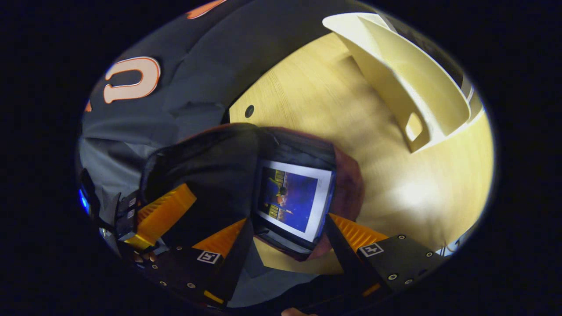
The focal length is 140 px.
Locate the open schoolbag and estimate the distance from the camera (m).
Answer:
(346,188), 0.221 m

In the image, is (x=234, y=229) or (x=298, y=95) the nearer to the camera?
(x=234, y=229)

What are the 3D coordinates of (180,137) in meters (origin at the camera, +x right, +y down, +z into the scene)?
(-0.474, -0.125, 0.518)

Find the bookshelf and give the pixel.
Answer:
[416, 91]

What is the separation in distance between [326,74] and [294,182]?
0.327 m

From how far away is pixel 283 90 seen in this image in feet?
1.270

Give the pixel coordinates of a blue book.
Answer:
(292,199)

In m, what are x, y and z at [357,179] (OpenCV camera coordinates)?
(0.129, 0.035, 0.215)

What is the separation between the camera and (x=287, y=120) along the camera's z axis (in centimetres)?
37.1

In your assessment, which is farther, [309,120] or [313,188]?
[309,120]

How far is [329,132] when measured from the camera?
0.965ft

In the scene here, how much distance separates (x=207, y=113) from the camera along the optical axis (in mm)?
543

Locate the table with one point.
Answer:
[334,100]

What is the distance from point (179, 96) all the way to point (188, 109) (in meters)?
0.106

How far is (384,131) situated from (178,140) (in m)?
0.749

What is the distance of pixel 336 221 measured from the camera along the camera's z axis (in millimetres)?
122

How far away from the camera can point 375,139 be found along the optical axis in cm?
22.7

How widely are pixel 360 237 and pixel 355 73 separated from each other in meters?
0.369

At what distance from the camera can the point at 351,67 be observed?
0.802ft

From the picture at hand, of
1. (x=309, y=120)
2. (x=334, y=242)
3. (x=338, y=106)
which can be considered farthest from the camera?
(x=309, y=120)

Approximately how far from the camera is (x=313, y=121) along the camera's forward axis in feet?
1.053
